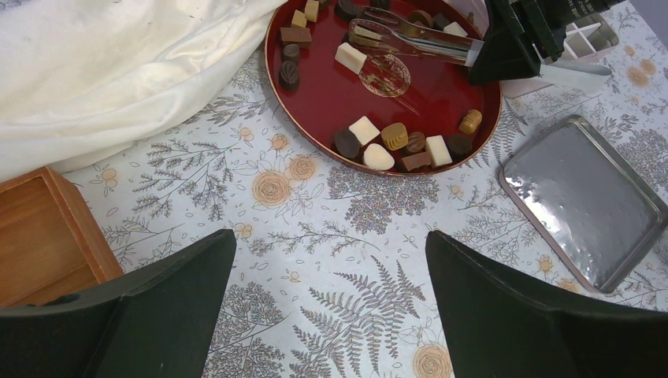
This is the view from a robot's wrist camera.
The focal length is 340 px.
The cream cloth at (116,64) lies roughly 0.323 meters from the fingertips.
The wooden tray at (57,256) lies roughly 0.283 meters from the fingertips.
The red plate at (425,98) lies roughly 0.336 meters from the fingertips.
